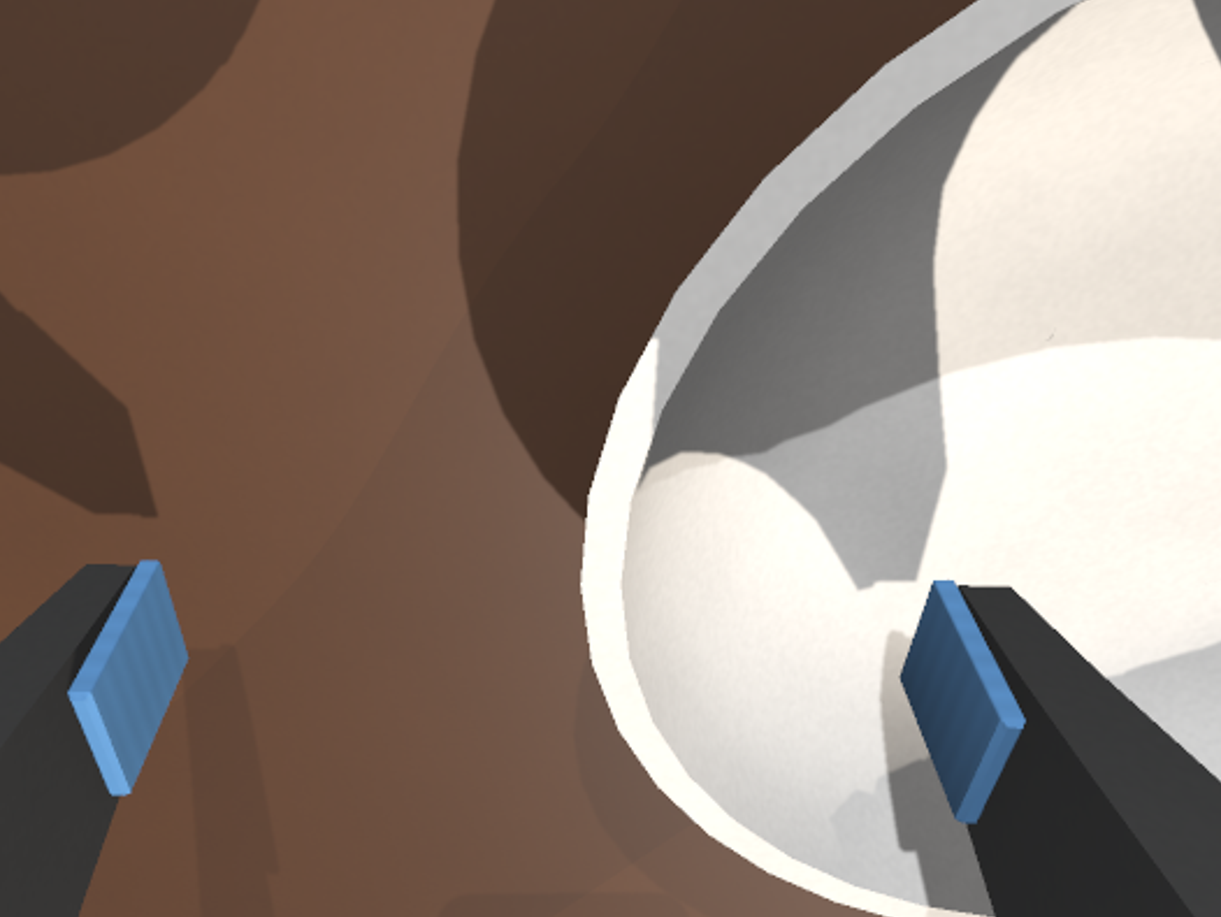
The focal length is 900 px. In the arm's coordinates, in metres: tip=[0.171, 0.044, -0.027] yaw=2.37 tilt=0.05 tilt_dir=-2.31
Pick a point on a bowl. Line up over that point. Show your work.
Bowl: at (959, 412)
Going straight down, the gripper lands at: (542, 540)
Error right in the picture ≈ 0.037 m
Error up in the picture ≈ 0.019 m
Picture right, in the arm's axes = (cos(yaw), sin(yaw)) = (cos(2.37), sin(2.37)) = (-0.717, 0.697)
Picture up, in the arm's axes = (-sin(yaw), cos(yaw)) = (-0.697, -0.717)
Move = error right × picture right + error up × picture up = 0.037 × (-0.717, 0.697) + 0.019 × (-0.697, -0.717) = (-0.040, 0.012) m
Goal = tip + move = (0.171, 0.044) + (-0.040, 0.012) = (0.131, 0.056) m
Distance to move = √((-0.040)² + 0.012²) = 0.042 m
Lined up before the move (within 0.02 m)? 0.042 ≥ 0.02, so no
